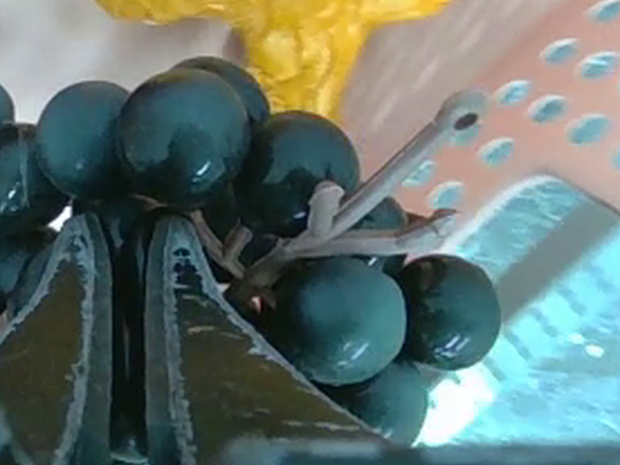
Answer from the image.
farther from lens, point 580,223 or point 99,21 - Point 99,21
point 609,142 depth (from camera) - 0.206 metres
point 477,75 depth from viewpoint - 0.252 metres
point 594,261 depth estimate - 0.188 metres
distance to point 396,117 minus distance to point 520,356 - 0.065 metres
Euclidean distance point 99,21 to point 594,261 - 0.121 metres
